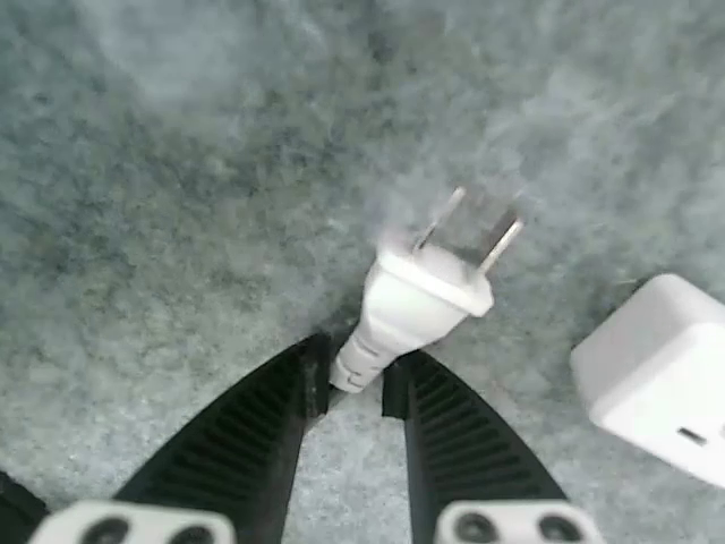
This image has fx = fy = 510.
The white socket block seen at (662, 380) appears at a camera distance of 0.092 m.
The distance from the camera to the white two-prong plug seen at (426, 302) is 0.091 m.
The spot at (418, 379) lies at roughly 0.110 m from the camera.
Given the spot at (263, 294) and the spot at (401, 274), the farther one from the lens is the spot at (263, 294).
The estimated depth of the spot at (64, 128) from the camera is 0.090 m.
Relative to the camera, the spot at (35, 210) sits at a depth of 0.100 m.
